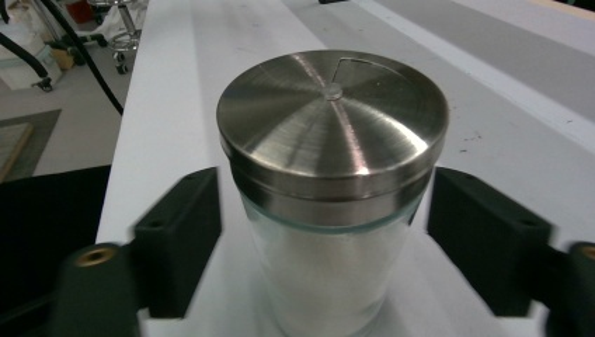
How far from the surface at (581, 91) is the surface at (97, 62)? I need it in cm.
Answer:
244 cm
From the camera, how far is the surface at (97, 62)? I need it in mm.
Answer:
2008 mm
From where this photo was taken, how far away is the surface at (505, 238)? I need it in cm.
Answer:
7 cm
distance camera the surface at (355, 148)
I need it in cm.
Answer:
6 cm
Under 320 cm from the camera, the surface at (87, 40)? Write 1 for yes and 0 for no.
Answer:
1
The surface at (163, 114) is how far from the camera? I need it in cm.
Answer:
23 cm
